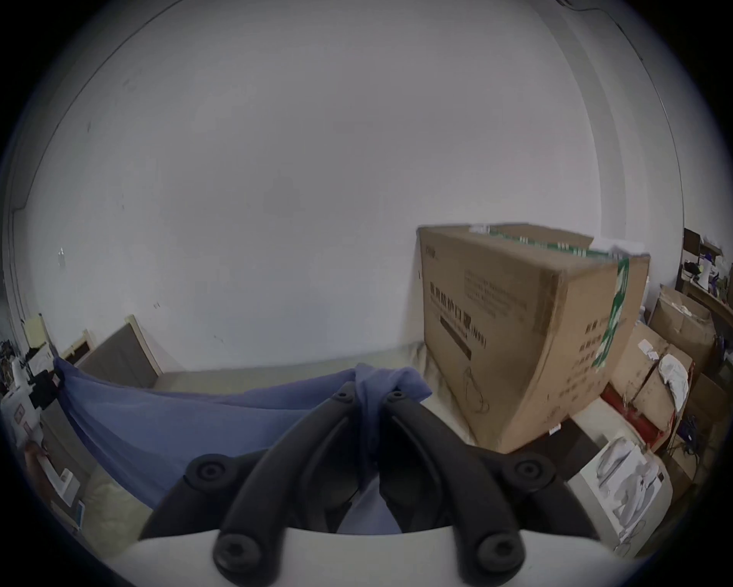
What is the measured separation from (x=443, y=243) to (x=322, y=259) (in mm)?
427

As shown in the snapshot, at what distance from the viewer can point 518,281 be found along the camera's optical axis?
0.968 ft

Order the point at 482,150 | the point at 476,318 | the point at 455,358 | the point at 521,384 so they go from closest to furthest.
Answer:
the point at 521,384 → the point at 476,318 → the point at 455,358 → the point at 482,150

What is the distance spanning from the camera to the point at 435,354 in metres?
0.798

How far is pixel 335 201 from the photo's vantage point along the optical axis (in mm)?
714

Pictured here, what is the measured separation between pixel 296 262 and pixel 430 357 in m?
0.637

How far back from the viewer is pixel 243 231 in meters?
0.708

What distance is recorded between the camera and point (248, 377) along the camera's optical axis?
0.824 metres

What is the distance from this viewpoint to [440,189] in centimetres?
72.4

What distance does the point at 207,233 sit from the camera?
68.7 centimetres

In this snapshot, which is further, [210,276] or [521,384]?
[210,276]

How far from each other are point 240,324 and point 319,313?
359mm

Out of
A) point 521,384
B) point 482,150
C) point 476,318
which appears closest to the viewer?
point 521,384

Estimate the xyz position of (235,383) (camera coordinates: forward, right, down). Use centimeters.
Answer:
(78.4, -56.6, 39.0)

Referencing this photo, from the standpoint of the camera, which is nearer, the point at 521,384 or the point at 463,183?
the point at 521,384

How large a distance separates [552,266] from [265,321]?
3.024 feet

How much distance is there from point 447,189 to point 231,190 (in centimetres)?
80.4

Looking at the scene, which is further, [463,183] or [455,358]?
[463,183]

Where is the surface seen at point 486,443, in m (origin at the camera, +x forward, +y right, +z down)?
(0.400, 0.295, 0.367)

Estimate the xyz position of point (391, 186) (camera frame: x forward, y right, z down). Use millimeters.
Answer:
(712, 88, -378)

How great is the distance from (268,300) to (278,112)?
0.729 meters

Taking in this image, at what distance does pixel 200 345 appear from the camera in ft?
2.769

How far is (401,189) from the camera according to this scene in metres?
0.719
